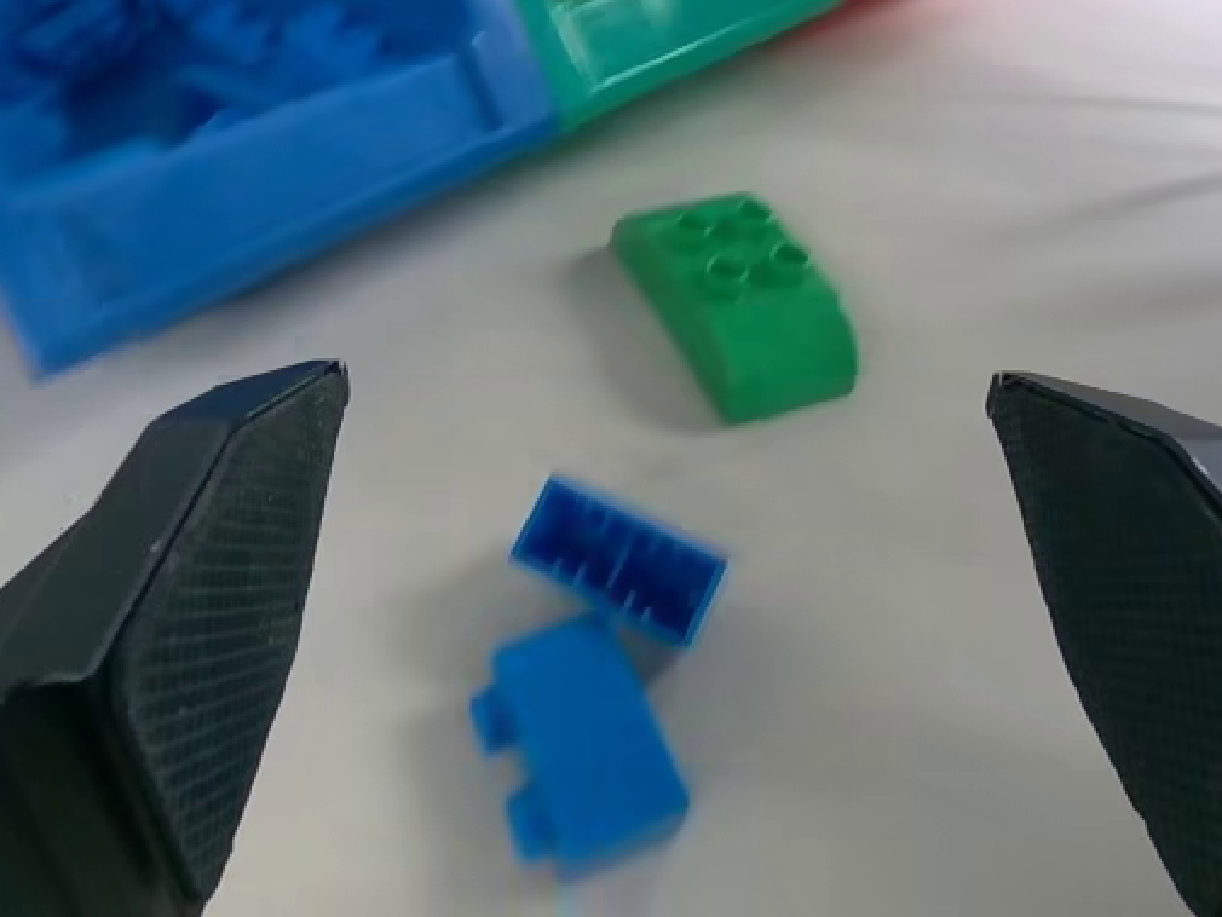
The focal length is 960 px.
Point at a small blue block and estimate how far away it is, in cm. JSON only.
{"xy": [608, 794], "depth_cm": 13.0}
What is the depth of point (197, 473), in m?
0.07
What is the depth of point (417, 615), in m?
0.15
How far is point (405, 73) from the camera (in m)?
0.20
